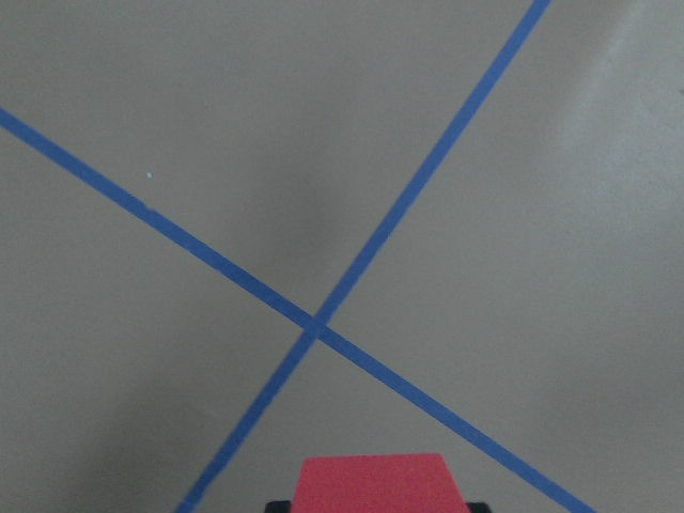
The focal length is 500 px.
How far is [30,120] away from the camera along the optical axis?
0.313m

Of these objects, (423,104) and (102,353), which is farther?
(423,104)

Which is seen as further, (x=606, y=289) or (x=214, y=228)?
(x=606, y=289)

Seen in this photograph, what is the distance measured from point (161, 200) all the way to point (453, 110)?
20.2 centimetres

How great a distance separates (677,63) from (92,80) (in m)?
0.399

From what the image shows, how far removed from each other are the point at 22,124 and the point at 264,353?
211 mm

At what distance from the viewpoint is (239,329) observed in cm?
32.0

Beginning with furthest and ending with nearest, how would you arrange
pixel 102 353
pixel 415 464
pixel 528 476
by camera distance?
pixel 528 476 → pixel 102 353 → pixel 415 464

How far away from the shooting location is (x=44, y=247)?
31.2 cm

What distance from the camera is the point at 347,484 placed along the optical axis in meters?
0.149

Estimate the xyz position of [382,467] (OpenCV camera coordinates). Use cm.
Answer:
(1.3, 6.6, 15.7)

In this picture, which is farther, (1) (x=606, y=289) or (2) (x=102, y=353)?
(1) (x=606, y=289)

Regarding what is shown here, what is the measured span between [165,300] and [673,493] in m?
0.370

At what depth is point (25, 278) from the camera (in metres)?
0.310

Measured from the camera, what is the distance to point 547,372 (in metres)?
0.336

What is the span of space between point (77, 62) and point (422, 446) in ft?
1.098

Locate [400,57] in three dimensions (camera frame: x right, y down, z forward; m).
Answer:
(0.039, -0.135, 0.333)

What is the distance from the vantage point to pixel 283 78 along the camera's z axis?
32.6 centimetres

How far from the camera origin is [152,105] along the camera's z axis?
0.319m

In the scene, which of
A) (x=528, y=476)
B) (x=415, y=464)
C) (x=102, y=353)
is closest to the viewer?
(x=415, y=464)

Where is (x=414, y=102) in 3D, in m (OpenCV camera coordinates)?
(0.048, -0.105, 0.333)

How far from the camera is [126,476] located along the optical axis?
312 mm

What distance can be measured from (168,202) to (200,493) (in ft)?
0.612
